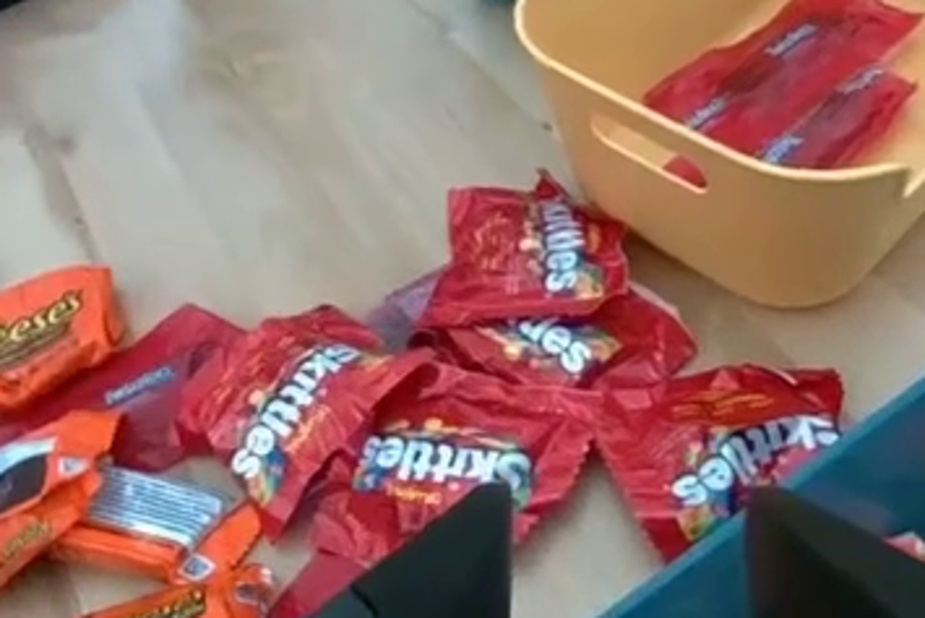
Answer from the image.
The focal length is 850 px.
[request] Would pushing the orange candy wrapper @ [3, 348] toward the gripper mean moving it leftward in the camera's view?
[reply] No.
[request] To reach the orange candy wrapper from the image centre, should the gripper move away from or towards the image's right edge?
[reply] Away from.
